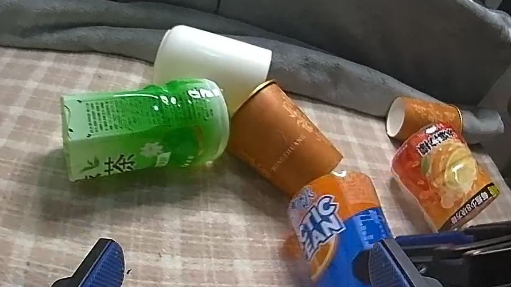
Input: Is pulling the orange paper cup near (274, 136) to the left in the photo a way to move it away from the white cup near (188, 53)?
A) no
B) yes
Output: A) no
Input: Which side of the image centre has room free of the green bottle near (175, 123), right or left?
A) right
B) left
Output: A) right
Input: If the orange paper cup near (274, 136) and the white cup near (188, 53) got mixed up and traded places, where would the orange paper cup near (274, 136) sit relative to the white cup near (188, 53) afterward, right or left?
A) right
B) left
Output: B) left
